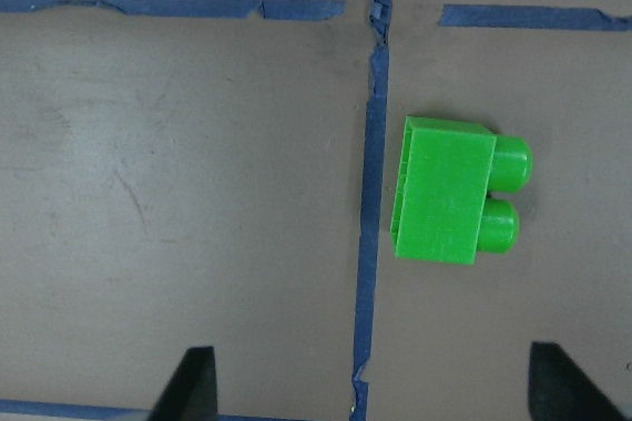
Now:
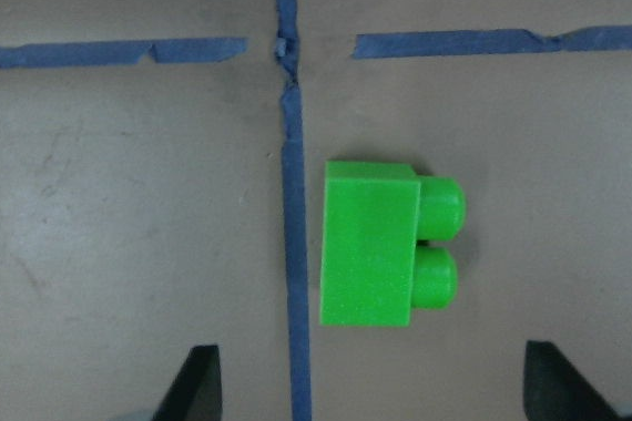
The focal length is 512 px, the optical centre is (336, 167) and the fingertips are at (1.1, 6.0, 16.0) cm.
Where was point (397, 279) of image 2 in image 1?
[467, 222]
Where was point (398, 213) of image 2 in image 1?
[474, 164]
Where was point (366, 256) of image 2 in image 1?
[442, 199]
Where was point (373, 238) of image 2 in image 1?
[449, 184]
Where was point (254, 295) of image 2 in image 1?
[330, 232]
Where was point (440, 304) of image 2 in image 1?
[503, 248]
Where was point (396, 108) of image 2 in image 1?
[474, 72]
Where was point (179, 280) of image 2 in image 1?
[265, 214]
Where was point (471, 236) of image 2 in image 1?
[531, 193]
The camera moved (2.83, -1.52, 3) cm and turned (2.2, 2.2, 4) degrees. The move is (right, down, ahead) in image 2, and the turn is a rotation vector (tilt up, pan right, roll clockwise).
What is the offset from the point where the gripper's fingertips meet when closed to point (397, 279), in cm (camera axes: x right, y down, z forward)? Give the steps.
In image 1: (467, 222)
Lens distortion: small
With the camera's turn undone = (467, 222) rotated by (-2.2, -2.2, -4) degrees = (451, 233)
Disparity in x = 451 - 397 = 54 px
Pixels from centre = 451 - 336 = 115 px
Depth = (focal length × move right - pixels from centre × move ahead) / disparity = (512 × 2.83 - 115 × 3) / 54 = (1448.96 - 345) / 54 = 1103.96 / 54 = 20.4 cm
Right of the camera = (x - centre x) × depth / focal length = (397 - 336) × 20.4 / 512 = 2.4 cm
Down from the camera = (y - centre y) × depth / focal length = (279 - 167) × 20.4 / 512 = 4.5 cm
From the fingertips = (right, down, depth) - fingertips = (2.4, 4.5, 20.4) - (1.1, 6.0, 16.0) = (1.3, -1.5, 4.4) cm
Between the fingers? no
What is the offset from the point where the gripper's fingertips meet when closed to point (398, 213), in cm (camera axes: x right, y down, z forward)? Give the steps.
In image 1: (474, 164)
Lens distortion: small
With the camera's turn undone = (474, 164) rotated by (-2.2, -2.2, -4) degrees = (453, 175)
Disparity in x = 453 - 398 = 55 px
Pixels from centre = 453 - 336 = 117 px
Depth = (focal length × move right - pixels from centre × move ahead) / disparity = (512 × 2.83 - 117 × 3) / 55 = (1448.96 - 351) / 55 = 1097.96 / 55 = 20.0 cm
Right of the camera = (x - centre x) × depth / focal length = (398 - 336) × 20.0 / 512 = 2.4 cm
Down from the camera = (y - centre y) × depth / focal length = (213 - 167) × 20.0 / 512 = 1.8 cm
From the fingertips = (right, down, depth) - fingertips = (2.4, 1.8, 20.0) - (1.1, 6.0, 16.0) = (1.3, -4.2, 4.0) cm
Between the fingers? no
